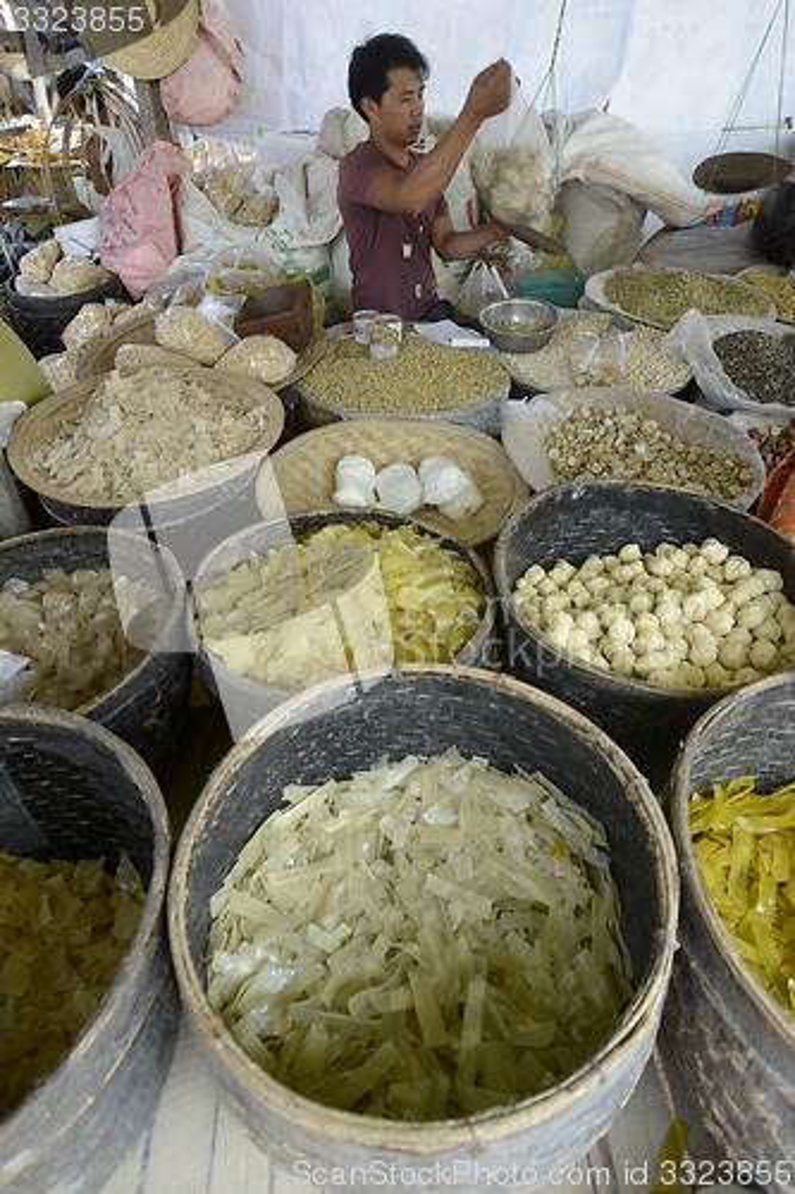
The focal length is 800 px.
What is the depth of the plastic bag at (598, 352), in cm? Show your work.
Edges: (608, 326), (608, 386)
Physical size ~ 19.0 cm
Size in pixels = 386 - 326 = 60 px
Distance = focal length * physical size / size in pixels = 800 * 19.0 / 60 = 253.3 cm
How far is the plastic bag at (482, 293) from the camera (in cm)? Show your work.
Edges: (456, 305), (501, 274)
Physical size ~ 21.4 cm
Size in pixels = sqrt((501 - 456)**2 + (305 - 274)**2) = 55 px
Distance = focal length * physical size / size in pixels = 800 * 21.4 / 55 = 311.3 cm
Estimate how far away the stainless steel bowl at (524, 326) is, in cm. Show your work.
Edges: (478, 319), (559, 319)
Physical size ~ 28.3 cm
Size in pixels = 559 - 478 = 81 px
Distance = focal length * physical size / size in pixels = 800 * 28.3 / 81 = 279.5 cm
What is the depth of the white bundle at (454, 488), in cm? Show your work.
Edges: (422, 496), (482, 496)
Physical size ~ 16.2 cm
Size in pixels = 482 - 422 = 60 px
Distance = focal length * physical size / size in pixels = 800 * 16.2 / 60 = 216.0 cm
